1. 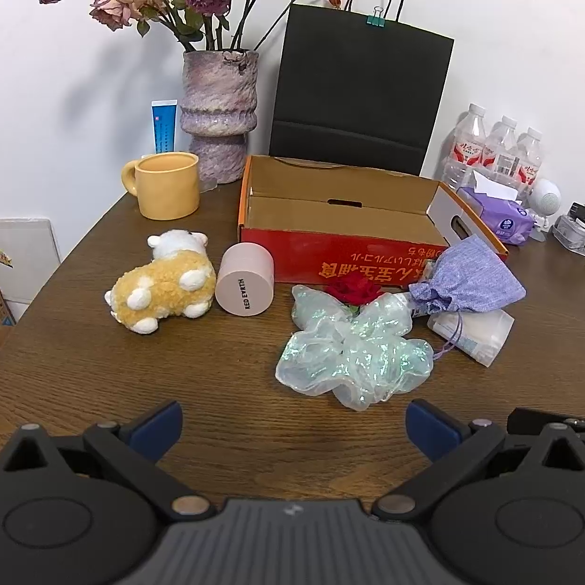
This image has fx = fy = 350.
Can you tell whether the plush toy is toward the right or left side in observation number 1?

Left.

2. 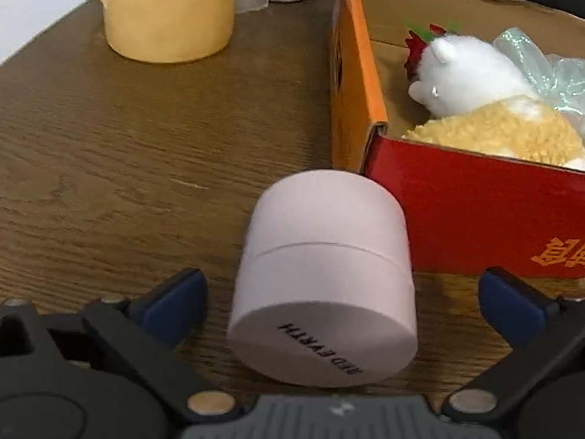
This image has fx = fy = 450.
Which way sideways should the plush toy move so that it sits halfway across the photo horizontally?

Left.

